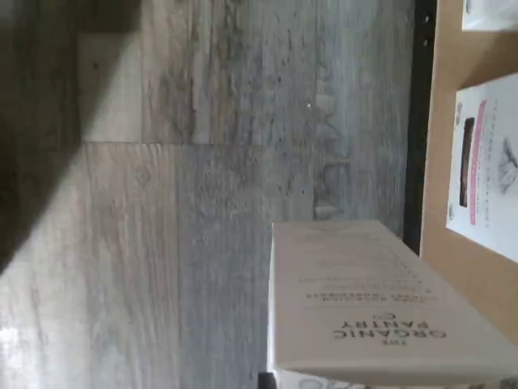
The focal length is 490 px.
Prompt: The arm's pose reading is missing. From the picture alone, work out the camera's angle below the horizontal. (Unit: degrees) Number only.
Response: 83

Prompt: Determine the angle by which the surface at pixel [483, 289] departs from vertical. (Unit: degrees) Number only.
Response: 88

